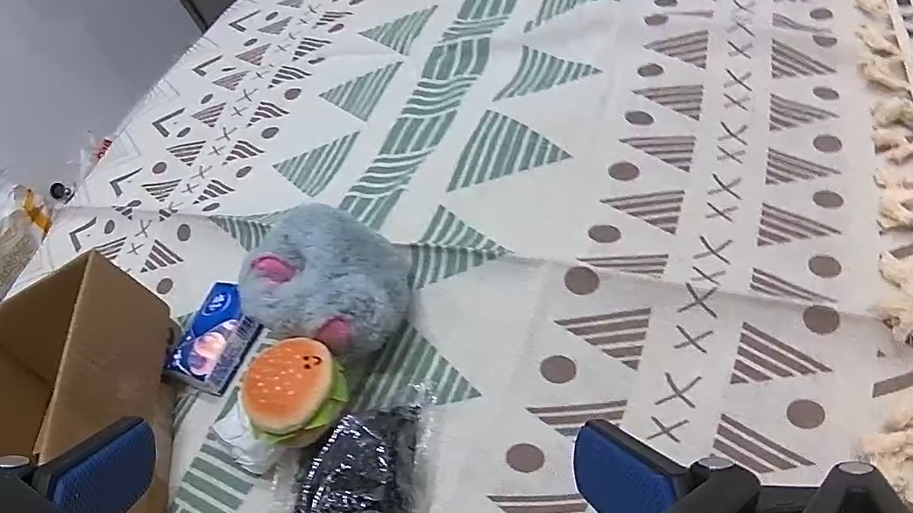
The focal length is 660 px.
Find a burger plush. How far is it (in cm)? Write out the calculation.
Position in the image: (292, 384)
Opposite edges: (248, 419), (339, 367)
Apparent size = √((339 - 248)² + (419 - 367)²) = 105 px
Physical size ≈ 4.9 cm
Depth = focal length · physical size / apparent size = 660 · 4.9 / 105 = 30.8 cm
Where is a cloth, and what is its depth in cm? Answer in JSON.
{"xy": [613, 136], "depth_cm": 37.2}
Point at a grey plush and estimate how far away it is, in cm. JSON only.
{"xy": [322, 277], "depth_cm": 32.8}
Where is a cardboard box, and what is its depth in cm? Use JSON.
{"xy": [68, 357], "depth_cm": 33.8}
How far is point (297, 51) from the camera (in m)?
0.627
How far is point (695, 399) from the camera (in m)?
0.256
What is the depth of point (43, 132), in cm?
147.8
